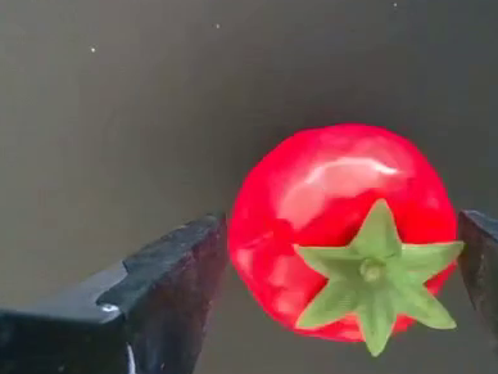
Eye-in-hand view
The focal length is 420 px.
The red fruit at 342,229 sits 8 millimetres from the gripper's fingertips.
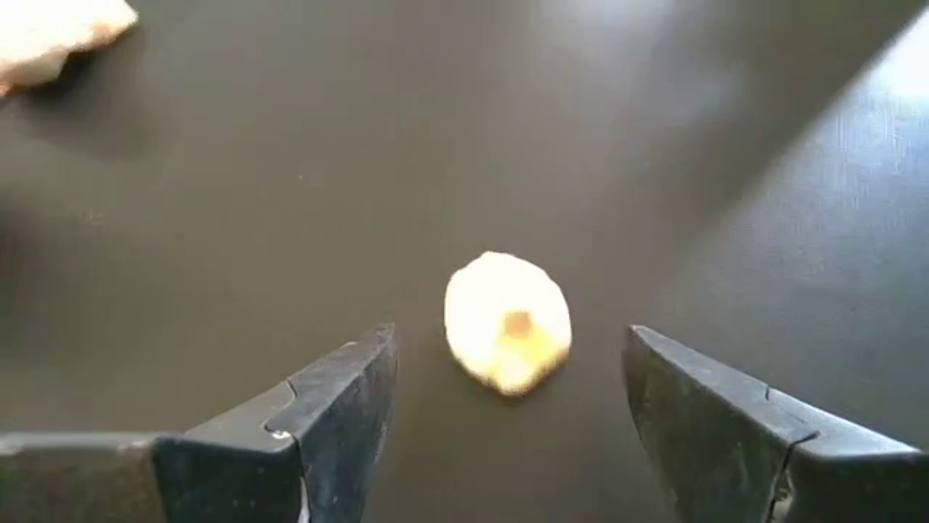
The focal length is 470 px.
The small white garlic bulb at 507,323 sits 22 millimetres from the gripper's fingertips.
